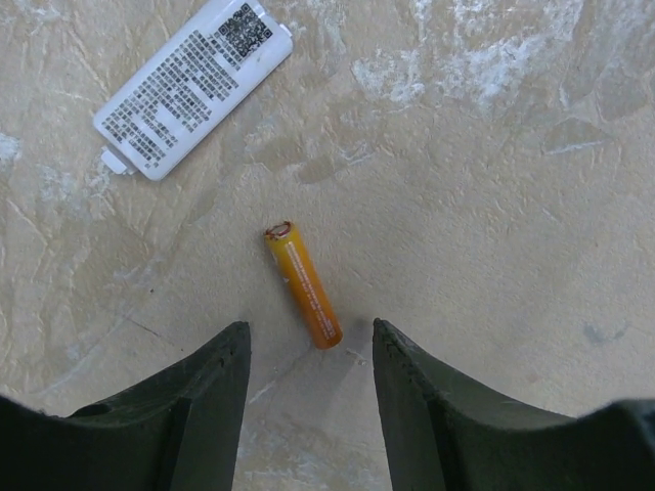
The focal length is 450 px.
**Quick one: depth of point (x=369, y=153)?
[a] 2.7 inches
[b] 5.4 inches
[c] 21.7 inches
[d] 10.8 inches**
[b]

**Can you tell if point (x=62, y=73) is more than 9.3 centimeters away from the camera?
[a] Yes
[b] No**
[a]

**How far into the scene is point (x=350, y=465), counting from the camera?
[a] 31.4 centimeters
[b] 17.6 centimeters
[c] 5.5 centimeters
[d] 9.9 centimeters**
[b]

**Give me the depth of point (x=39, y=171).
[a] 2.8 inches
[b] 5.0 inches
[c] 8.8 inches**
[b]

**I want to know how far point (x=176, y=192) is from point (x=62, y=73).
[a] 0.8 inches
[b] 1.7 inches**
[b]

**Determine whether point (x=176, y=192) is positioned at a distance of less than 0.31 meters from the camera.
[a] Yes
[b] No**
[a]

